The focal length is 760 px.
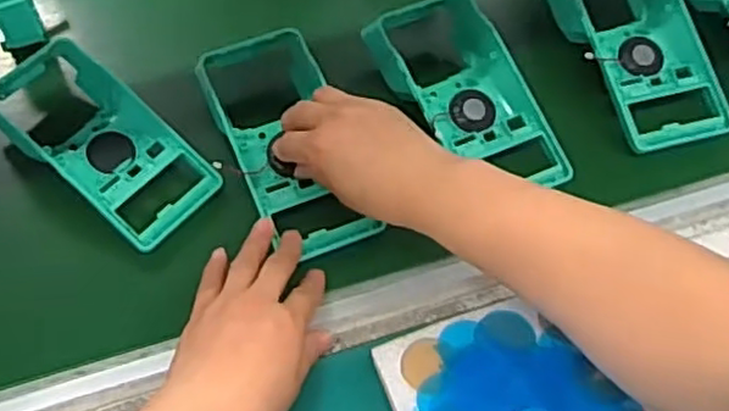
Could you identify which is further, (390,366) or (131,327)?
(131,327)

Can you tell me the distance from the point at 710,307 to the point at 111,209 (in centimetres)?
37.0

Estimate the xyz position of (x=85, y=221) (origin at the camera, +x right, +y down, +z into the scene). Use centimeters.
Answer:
(-20.4, 1.2, 54.5)

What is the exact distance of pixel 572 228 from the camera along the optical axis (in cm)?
40.3

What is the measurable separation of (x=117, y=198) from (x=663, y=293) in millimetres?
352

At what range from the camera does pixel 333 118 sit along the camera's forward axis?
1.529ft

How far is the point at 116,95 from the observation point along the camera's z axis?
1.844 feet

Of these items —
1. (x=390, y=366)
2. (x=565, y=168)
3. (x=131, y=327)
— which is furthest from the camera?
(x=565, y=168)

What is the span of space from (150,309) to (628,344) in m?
0.301

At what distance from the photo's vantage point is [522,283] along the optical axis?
417 mm

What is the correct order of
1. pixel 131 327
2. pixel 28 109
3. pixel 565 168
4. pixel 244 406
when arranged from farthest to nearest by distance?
1. pixel 28 109
2. pixel 565 168
3. pixel 131 327
4. pixel 244 406

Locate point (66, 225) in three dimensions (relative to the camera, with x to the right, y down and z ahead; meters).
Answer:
(-0.218, 0.014, 0.541)

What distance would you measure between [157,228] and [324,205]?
0.117m

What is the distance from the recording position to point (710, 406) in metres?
0.356

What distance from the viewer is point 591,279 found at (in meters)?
0.391

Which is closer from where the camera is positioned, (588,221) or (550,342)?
(588,221)

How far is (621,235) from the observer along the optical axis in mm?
393

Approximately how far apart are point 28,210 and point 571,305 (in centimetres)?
38.5

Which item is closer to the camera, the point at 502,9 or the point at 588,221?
the point at 588,221

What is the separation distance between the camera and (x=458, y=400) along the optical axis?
1.438 feet

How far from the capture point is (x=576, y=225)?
1.323 feet

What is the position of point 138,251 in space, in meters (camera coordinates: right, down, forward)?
(-0.157, 0.032, 0.517)

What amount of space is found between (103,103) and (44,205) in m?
0.093
